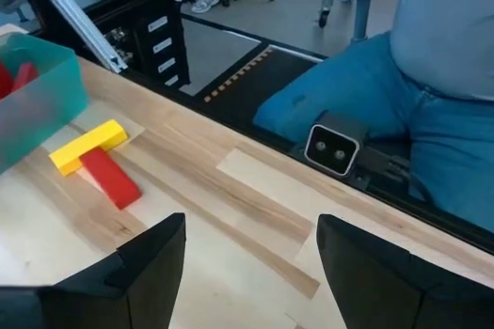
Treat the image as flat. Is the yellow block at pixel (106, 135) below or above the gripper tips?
above
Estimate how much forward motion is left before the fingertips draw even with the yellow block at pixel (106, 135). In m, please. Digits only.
0.220
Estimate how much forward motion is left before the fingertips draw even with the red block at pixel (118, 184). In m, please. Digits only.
0.163
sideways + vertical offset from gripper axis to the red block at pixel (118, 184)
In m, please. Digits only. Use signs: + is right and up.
(-0.108, -0.051)
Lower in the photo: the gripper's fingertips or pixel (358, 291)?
pixel (358, 291)
